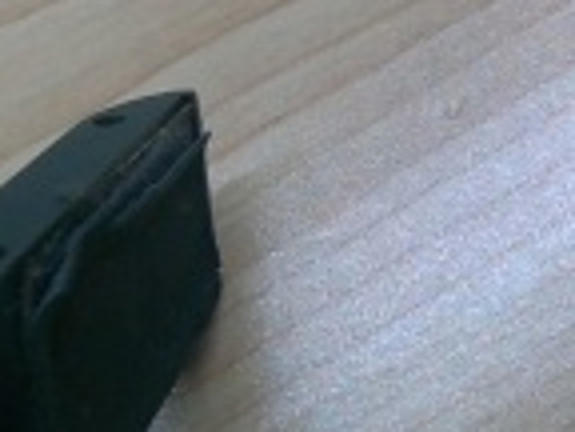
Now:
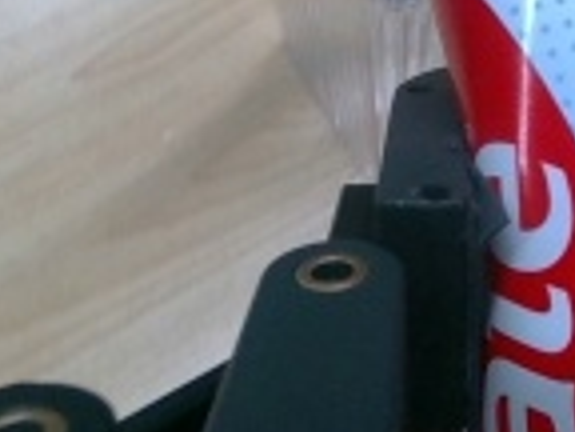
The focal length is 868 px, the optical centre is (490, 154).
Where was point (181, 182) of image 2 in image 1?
out of view
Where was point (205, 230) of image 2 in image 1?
out of view
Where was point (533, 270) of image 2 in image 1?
moved
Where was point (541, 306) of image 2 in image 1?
moved
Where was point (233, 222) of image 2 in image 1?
out of view
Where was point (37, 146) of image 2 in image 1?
out of view
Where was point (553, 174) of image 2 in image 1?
moved
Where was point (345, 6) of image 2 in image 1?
out of view
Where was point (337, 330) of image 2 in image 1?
on the gripper
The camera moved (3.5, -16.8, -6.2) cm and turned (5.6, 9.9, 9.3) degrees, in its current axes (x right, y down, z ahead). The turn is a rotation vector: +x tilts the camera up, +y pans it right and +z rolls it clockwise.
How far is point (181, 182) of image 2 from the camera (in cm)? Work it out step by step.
Same point in image 1: out of view, so can't triangulate
Depth by eye: about 26.3 cm
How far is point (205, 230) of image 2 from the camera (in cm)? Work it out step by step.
Same point in image 1: out of view, so can't triangulate
Depth by eye: about 25.6 cm
